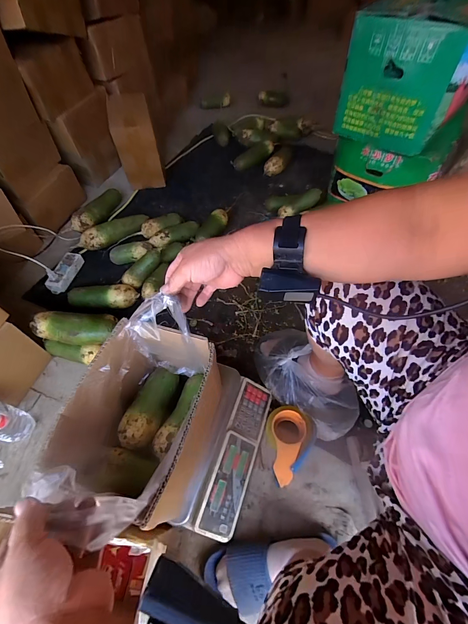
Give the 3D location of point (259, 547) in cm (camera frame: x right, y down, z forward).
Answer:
(5.0, 45.1, 55.0)

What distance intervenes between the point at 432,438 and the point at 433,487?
4.8 cm

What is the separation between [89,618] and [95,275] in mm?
877

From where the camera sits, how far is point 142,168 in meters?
1.037

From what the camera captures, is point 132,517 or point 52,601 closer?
point 52,601

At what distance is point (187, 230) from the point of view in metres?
0.970

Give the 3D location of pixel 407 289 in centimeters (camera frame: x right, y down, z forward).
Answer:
(22.4, -2.8, 36.9)

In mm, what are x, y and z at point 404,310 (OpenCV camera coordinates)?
(220, -2, 370)

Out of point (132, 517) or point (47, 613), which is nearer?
point (47, 613)

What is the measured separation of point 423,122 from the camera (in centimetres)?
73.3

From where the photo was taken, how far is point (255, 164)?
1.114 meters

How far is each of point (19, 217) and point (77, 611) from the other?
3.358 ft

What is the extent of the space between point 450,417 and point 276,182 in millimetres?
1016

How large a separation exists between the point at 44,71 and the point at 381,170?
101.0 cm

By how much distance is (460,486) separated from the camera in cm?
27.3

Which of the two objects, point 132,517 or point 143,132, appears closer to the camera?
point 132,517

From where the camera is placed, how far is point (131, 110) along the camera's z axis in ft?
3.268

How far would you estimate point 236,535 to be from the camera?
58.7 centimetres

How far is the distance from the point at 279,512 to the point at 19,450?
2.001 ft

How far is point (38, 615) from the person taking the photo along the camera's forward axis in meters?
0.180

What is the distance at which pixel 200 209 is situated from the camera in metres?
1.062

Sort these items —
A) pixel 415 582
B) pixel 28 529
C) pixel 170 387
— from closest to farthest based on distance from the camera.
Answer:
pixel 28 529 < pixel 415 582 < pixel 170 387

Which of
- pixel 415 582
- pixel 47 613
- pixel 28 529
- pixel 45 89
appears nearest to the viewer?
pixel 47 613
